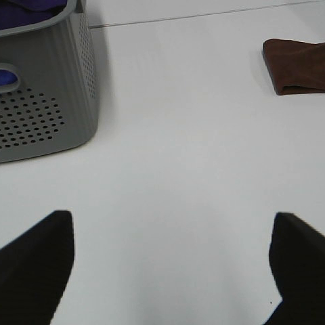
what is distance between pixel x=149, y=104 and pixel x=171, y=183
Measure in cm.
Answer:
15.7 cm
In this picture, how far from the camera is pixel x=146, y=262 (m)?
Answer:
0.371 m
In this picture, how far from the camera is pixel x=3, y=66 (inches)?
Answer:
13.3 in
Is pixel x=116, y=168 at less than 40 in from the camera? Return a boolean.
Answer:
true
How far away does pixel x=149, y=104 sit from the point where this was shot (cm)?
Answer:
52.9 cm
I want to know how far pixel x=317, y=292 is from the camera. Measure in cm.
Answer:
8.9 cm
